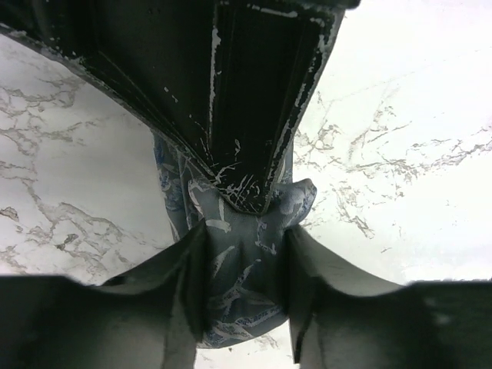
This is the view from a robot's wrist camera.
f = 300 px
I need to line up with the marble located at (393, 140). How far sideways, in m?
right by 0.079
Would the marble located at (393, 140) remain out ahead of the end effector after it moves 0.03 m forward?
Yes
